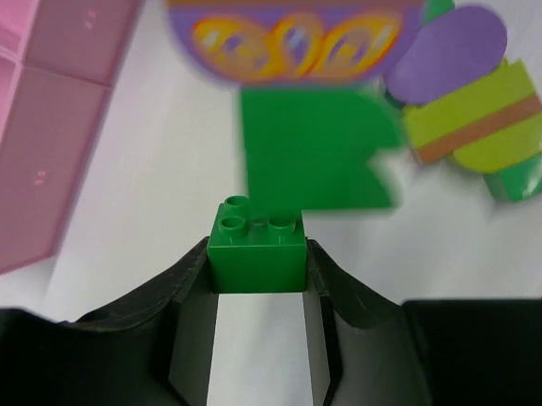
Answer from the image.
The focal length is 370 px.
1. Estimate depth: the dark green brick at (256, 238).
12.0 cm
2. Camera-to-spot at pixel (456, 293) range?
22.9 cm
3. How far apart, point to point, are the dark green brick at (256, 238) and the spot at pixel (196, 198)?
15.4 cm
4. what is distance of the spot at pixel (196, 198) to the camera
26.5 cm
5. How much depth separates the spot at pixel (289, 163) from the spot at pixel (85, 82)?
13.9 cm
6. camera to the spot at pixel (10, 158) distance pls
22.3 cm
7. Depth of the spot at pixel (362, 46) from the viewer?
9.0 cm
